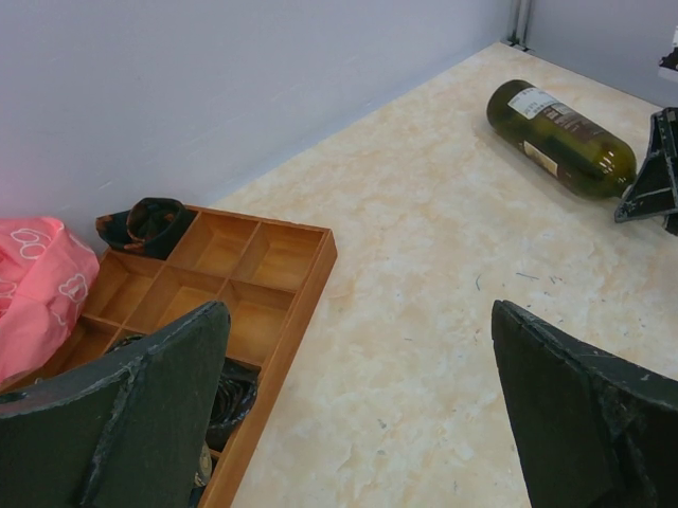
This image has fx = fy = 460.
Which has the lower depth value, the surface at (x=653, y=363) or the surface at (x=410, y=258)? Reply in plain English. -> The surface at (x=653, y=363) sits closer.
Give the depth of the surface at (x=220, y=141) relative to the camera. Reply in plain English. -> That's 62.4 cm.
Estimate depth: the surface at (x=470, y=168). Reply in plain English. -> Estimated at 61.7 cm.
Measured from the camera, is the surface at (x=111, y=22) farther than the surface at (x=368, y=473)? True or false? -> true
Is the separation between the surface at (x=646, y=453) and the camera under 3 cm? True or false? -> false
